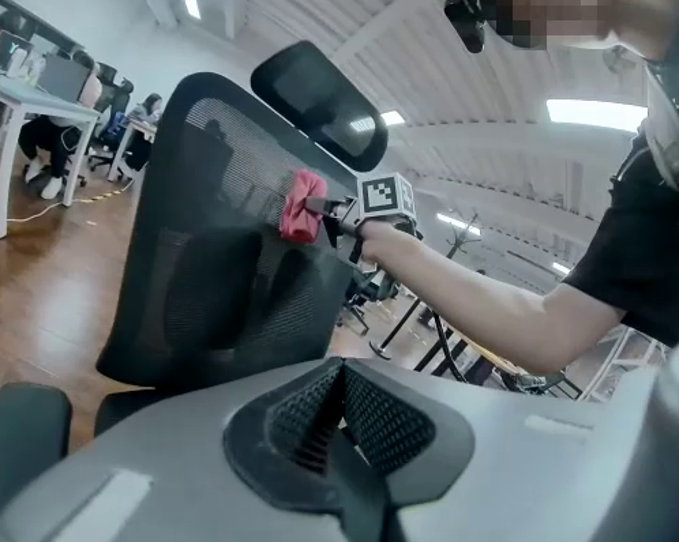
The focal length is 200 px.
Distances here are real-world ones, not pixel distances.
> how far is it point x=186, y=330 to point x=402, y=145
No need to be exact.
13 feet
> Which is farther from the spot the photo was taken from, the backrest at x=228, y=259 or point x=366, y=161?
point x=366, y=161
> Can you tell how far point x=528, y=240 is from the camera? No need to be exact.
11 feet
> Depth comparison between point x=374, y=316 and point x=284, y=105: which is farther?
point x=374, y=316
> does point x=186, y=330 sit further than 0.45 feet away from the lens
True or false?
true
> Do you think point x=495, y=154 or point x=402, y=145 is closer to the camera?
point x=495, y=154
